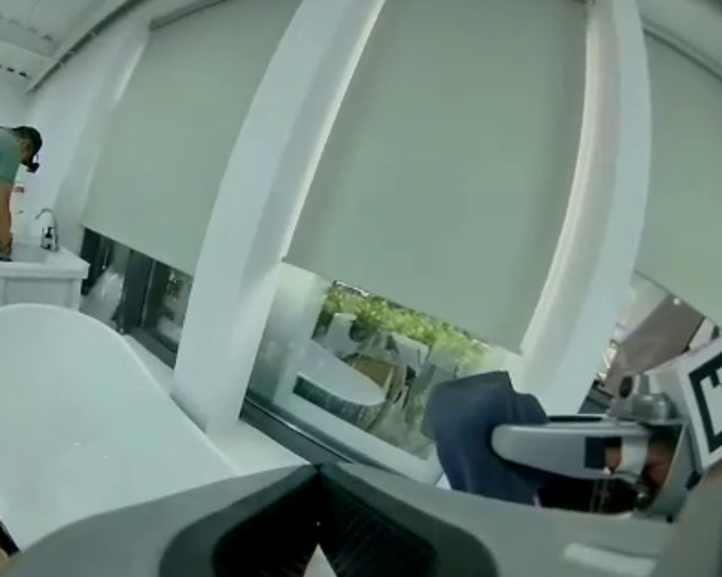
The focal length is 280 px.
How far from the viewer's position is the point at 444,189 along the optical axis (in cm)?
81.0

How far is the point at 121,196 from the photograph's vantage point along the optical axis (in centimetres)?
125.4

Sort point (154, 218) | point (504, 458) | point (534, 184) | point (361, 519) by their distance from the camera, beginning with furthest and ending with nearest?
point (154, 218) > point (534, 184) > point (504, 458) > point (361, 519)

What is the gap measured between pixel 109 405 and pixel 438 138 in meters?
1.56

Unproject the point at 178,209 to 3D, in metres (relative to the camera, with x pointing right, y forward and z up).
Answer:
(-0.813, 1.104, 0.390)

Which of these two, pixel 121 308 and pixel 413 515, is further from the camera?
pixel 121 308

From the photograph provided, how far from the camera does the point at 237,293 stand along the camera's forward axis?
796mm

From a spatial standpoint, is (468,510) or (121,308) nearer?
(468,510)

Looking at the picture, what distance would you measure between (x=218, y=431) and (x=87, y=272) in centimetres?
110.3

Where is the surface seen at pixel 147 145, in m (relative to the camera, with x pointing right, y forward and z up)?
(-1.141, 1.228, 0.854)

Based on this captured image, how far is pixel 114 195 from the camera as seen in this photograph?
1.28 m

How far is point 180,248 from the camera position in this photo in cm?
108.0

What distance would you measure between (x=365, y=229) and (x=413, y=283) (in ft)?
0.72

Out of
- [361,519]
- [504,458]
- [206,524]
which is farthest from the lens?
[504,458]

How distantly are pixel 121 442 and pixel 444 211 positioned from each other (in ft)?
4.82

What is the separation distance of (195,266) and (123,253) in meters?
1.13

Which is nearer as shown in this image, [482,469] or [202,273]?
[482,469]

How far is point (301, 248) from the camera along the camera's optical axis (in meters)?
0.92

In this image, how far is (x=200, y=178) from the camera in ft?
3.55

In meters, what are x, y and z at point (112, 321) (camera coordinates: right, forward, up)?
(-1.557, 1.334, -0.151)

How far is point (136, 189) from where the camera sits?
1.22 metres

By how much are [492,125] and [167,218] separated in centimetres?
134.1

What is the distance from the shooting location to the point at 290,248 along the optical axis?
928 millimetres
